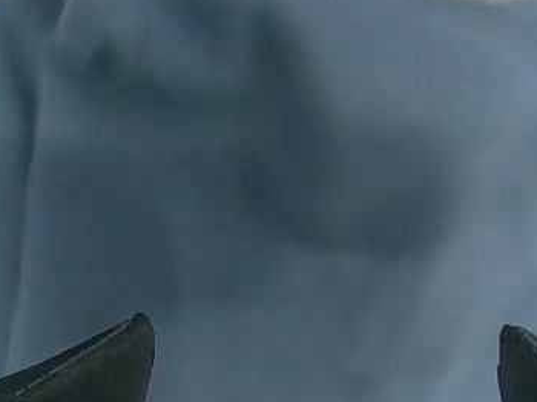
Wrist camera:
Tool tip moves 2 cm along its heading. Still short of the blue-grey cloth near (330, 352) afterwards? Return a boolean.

true

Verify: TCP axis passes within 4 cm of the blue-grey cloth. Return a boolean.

false

